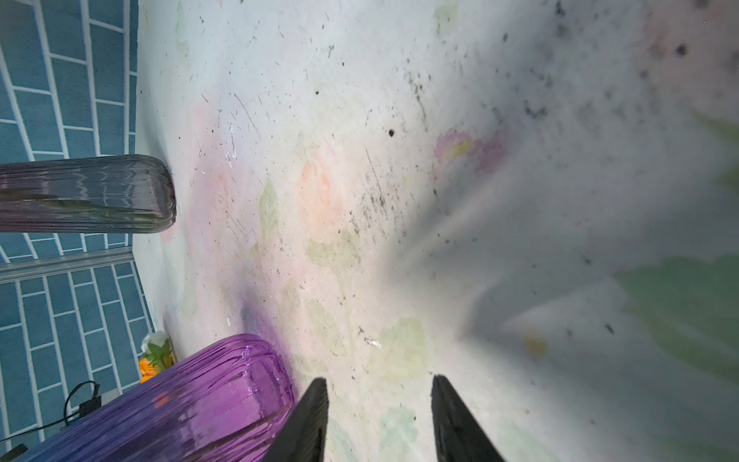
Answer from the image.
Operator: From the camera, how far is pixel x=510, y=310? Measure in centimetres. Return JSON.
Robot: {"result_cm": 9.6}
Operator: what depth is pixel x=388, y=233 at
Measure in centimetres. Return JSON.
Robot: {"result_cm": 12.9}
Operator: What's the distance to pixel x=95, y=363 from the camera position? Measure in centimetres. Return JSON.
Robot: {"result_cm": 63.7}
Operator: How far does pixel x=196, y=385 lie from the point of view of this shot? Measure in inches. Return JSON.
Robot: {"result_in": 8.0}
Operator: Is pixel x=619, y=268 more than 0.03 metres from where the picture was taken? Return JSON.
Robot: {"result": true}
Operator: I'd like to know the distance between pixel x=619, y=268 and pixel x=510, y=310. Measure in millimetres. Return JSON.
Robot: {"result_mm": 34}
